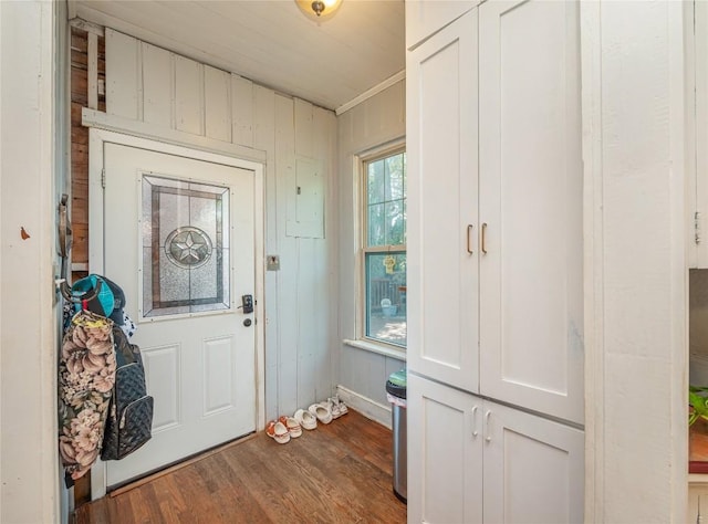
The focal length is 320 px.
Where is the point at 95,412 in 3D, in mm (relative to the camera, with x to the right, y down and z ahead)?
(-881, 515, 1085)

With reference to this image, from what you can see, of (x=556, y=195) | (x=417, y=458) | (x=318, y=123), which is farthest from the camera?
(x=318, y=123)

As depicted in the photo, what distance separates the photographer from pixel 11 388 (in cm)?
75

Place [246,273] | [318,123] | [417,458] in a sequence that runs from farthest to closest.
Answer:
1. [318,123]
2. [246,273]
3. [417,458]

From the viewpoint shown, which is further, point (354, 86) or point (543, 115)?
point (354, 86)

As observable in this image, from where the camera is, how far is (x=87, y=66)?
1.89m

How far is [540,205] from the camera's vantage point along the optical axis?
1.09 m

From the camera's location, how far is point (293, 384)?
2.76 meters

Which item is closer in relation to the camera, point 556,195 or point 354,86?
point 556,195

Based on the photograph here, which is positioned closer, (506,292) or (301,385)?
(506,292)

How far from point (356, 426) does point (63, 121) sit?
278 cm

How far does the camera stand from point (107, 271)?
1911mm

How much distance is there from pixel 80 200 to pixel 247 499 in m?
1.98

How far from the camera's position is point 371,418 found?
271cm

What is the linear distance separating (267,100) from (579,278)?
8.34 feet

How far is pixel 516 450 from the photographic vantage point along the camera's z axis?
1.16 metres

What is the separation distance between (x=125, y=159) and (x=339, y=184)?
1.68 m

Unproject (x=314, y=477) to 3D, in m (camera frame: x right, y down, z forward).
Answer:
(-0.25, 1.36, 2.01)

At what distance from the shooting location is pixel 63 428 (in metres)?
1.04

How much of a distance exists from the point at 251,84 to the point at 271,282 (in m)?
1.58

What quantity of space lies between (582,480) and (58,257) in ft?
6.47

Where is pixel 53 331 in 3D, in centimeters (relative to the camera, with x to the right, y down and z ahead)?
(-80, 18, 84)

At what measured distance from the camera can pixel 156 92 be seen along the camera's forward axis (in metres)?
2.09
